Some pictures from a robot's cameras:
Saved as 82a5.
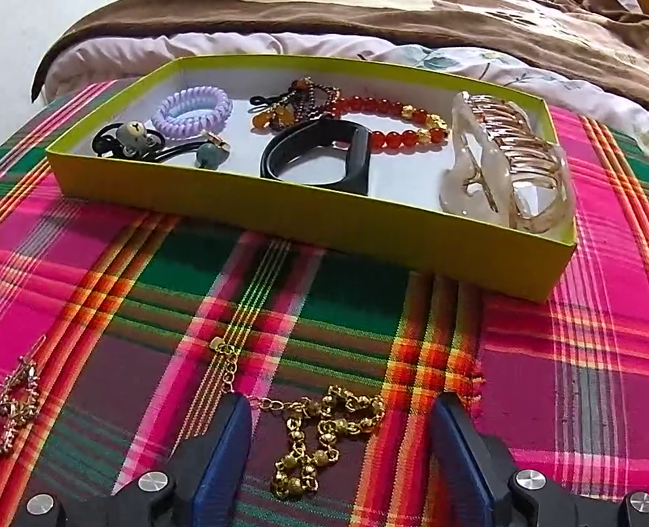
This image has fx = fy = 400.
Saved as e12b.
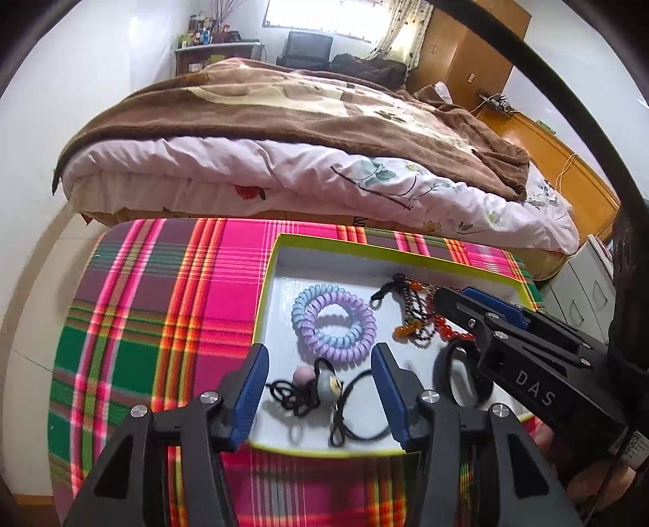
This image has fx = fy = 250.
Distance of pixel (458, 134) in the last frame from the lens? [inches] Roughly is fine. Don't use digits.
forty-two inches
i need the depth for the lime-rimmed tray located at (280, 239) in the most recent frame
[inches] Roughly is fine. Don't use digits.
seven inches
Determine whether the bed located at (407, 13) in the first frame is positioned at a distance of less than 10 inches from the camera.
no
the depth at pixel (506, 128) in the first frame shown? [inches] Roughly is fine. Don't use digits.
six inches
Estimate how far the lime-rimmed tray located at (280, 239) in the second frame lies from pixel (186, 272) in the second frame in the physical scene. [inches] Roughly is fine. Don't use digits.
three inches
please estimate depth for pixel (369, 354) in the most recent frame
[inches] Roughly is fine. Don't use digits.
seven inches
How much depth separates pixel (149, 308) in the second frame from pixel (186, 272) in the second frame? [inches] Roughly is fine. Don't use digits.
one inch
